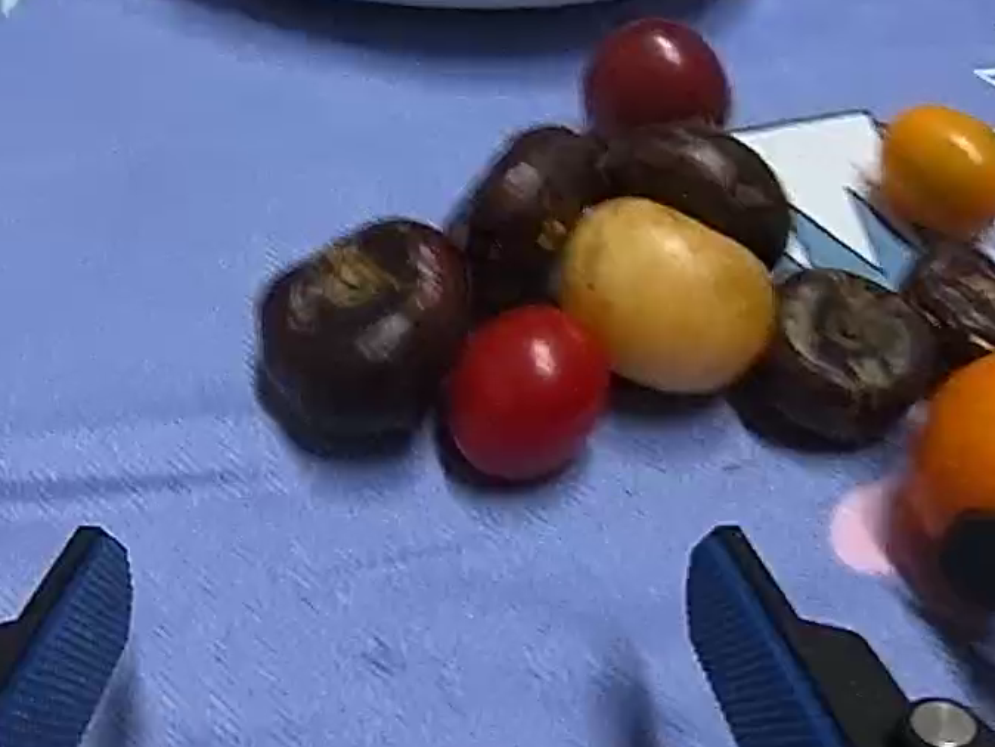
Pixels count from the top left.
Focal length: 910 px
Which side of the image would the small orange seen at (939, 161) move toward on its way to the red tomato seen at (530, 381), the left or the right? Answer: left
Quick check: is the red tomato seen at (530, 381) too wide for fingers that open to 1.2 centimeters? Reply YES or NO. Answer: YES
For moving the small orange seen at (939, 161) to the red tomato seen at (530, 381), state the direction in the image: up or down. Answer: down
